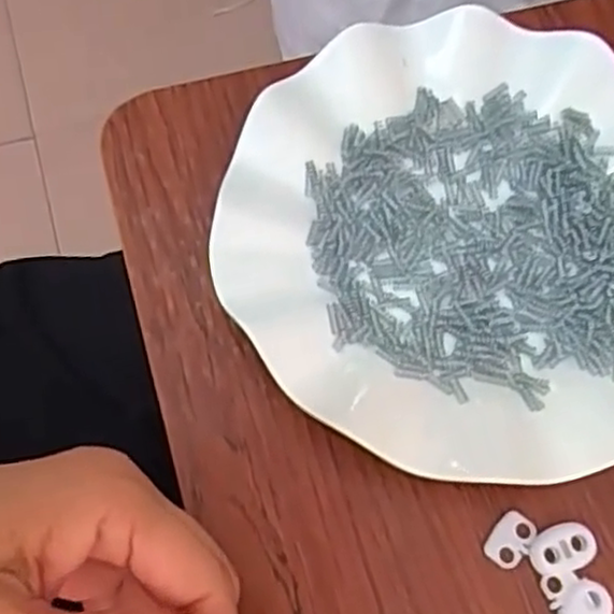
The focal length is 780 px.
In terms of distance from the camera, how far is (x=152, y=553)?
20.4cm

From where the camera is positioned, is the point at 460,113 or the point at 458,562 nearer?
the point at 458,562

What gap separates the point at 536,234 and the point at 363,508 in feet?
0.407

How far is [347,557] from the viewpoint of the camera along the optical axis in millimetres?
261

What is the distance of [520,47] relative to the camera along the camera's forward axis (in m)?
0.322

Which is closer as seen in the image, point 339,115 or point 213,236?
point 213,236

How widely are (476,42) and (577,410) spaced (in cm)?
15.4

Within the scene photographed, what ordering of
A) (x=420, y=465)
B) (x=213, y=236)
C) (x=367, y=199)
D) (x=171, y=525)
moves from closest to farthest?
(x=171, y=525)
(x=420, y=465)
(x=213, y=236)
(x=367, y=199)

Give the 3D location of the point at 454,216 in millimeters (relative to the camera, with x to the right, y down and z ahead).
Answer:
(58, -35, 306)

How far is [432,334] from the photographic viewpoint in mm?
285

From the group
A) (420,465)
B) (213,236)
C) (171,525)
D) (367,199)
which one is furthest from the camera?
(367,199)

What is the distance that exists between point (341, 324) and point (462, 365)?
4.6 centimetres

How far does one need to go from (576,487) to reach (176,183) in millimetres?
191

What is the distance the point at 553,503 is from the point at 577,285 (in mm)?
81

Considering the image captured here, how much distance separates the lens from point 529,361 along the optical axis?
0.924 ft

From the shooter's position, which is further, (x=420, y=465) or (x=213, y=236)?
(x=213, y=236)

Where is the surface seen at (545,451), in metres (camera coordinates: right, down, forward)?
(0.080, 0.048, 0.258)

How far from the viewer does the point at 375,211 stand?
304 mm

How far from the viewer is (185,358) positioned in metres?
0.286

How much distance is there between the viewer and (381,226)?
0.985ft

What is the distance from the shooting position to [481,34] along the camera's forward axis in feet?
1.051

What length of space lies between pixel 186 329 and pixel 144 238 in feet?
0.137

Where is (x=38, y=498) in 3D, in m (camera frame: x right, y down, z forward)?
(-0.070, 0.050, 0.200)
